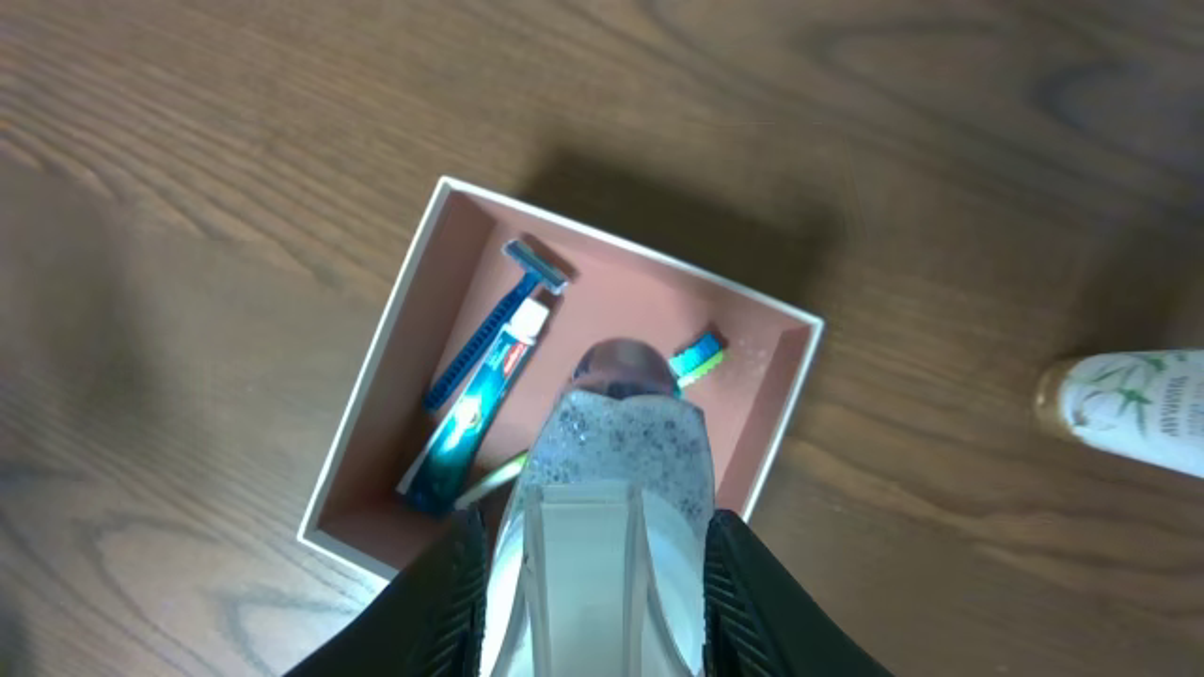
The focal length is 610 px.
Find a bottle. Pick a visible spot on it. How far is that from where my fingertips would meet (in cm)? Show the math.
Where the fingertips would meet: at (595, 560), depth ≈ 9.5 cm
Bottle: at (1118, 401), depth ≈ 27.1 cm
Forward = object depth - fingertip depth = 27.1 - 9.5 = 17.6 cm
Right of the fingertips ≈ 23.4 cm
Down from the fingertips ≈ -0.5 cm
Straight-line distance = √(forward² + right² + down²) = √(17.6² + 23.4² + (-0.5)²) = 29.3 cm
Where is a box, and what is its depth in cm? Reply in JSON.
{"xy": [642, 298], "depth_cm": 36.4}
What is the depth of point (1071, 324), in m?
0.337
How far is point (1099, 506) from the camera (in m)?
0.332
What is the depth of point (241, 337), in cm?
39.5
